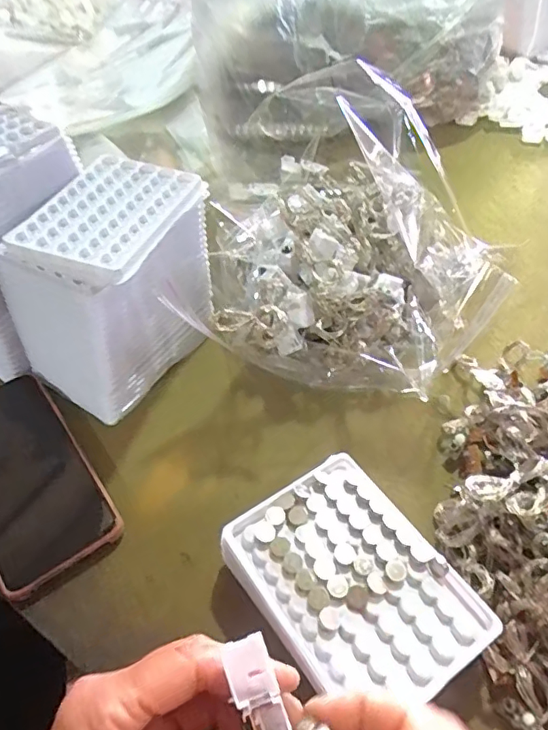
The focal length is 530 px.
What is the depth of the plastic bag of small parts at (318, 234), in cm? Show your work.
Endpoints: (408, 95), (239, 357)
Actual span ≈ 25.6 cm
Span in pixels = √((408 − 239)² + (357 − 95)²) = 312 px
Distance = focal length × actual span ÷ span in pixels = 530 × 25.6 ÷ 312 = 43.5 cm
